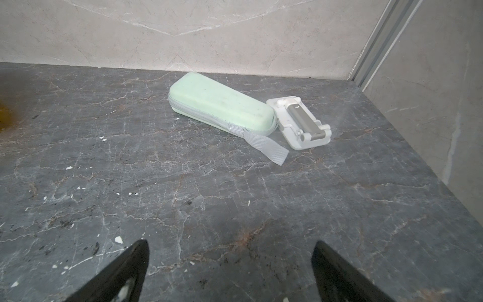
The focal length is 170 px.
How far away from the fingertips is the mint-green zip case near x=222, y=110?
Distance from the fingertips to the mint-green zip case near x=222, y=110: 18.1cm.

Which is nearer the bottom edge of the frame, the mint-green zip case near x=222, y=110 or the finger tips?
The finger tips are closer to the bottom edge than the mint-green zip case near x=222, y=110.

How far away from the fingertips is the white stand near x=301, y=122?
Distance from the fingertips to the white stand near x=301, y=122: 20.7cm.

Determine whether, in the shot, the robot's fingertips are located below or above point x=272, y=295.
In the shot, the robot's fingertips are above point x=272, y=295.

